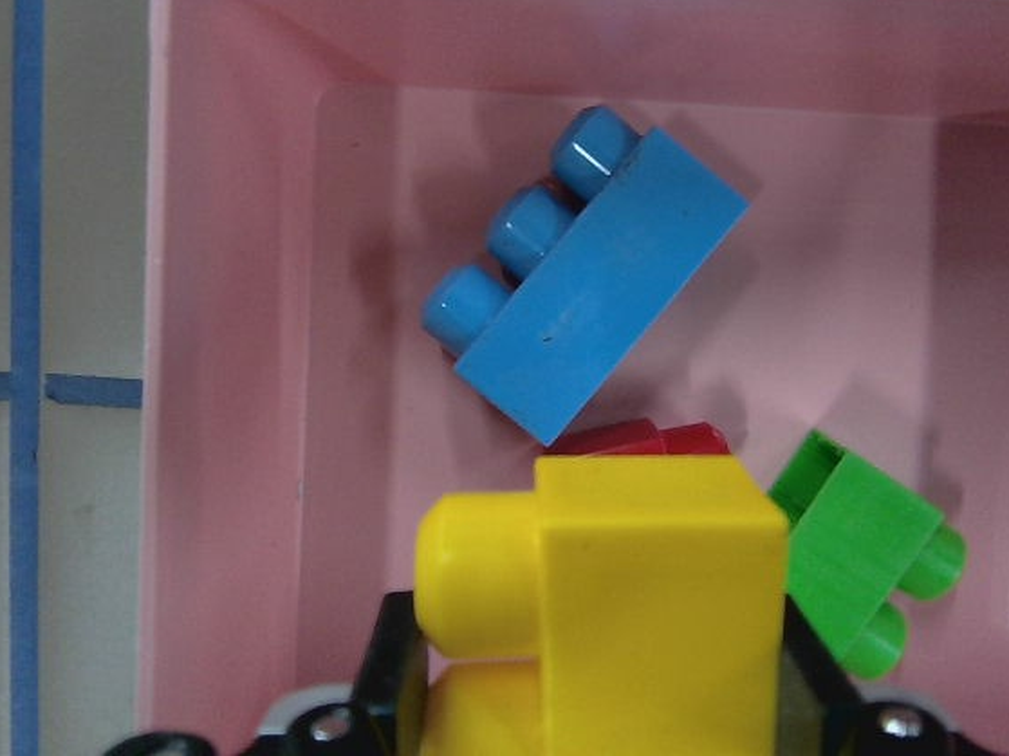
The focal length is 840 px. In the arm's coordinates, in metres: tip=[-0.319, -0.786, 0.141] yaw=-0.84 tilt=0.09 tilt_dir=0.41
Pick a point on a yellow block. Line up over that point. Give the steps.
Yellow block: pixel (638, 594)
Where the gripper would land: (598, 626)
Offset right in the image ≈ 0.002 m
Offset up in the image ≈ 0.019 m
Image right, in the arm's axes = (cos(yaw), sin(yaw)) = (cos(-0.84), sin(-0.84)) = (0.667, -0.745)
Image up, in the arm's axes = (-sin(yaw), cos(yaw)) = (0.745, 0.667)
Move = offset right * image right + offset up * image up = 0.002 * (0.667, -0.745) + 0.019 * (0.745, 0.667) = (0.015, 0.011) m
Target = tip + move = (-0.319, -0.786) + (0.015, 0.011) = (-0.304, -0.775) m
Distance to move = sqrt(0.015^2 + 0.011^2) = 0.019 m
Lined up before the move (within 0.02 m)? 0.019 < 0.02, so yes
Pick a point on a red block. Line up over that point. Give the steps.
Red block: pixel (648, 439)
Where the gripper would land: (598, 626)
Offset right in the image ≈ 0.025 m
Offset up in the image ≈ 0.019 m
Image right, in the arm's axes = (cos(yaw), sin(yaw)) = (cos(-0.84), sin(-0.84)) = (0.667, -0.745)
Image up, in the arm's axes = (-sin(yaw), cos(yaw)) = (0.745, 0.667)
Move = offset right * image right + offset up * image up = 0.025 * (0.667, -0.745) + 0.019 * (0.745, 0.667) = (0.031, -0.006) m
Target = tip + move = (-0.319, -0.786) + (0.031, -0.006) = (-0.288, -0.792) m
Distance to move = sqrt(0.031^2 + (-0.006)^2) = 0.032 m
Lined up before the move (within 0.02 m)? 0.032 >= 0.02, so no
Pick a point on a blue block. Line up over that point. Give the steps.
Blue block: pixel (603, 298)
Where the gripper would land: (598, 626)
Offset right in the image ≈ 0.011 m
Offset up in the image ≈ 0.063 m
Image right, in the arm's axes = (cos(yaw), sin(yaw)) = (cos(-0.84), sin(-0.84)) = (0.667, -0.745)
Image up, in the arm's axes = (-sin(yaw), cos(yaw)) = (0.745, 0.667)
Move = offset right * image right + offset up * image up = 0.011 * (0.667, -0.745) + 0.063 * (0.745, 0.667) = (0.054, 0.034) m
Target = tip + move = (-0.319, -0.786) + (0.054, 0.034) = (-0.265, -0.752) m
Distance to move = sqrt(0.054^2 + 0.034^2) = 0.064 m
Lined up before the move (within 0.02 m)? 0.064 >= 0.02, so no
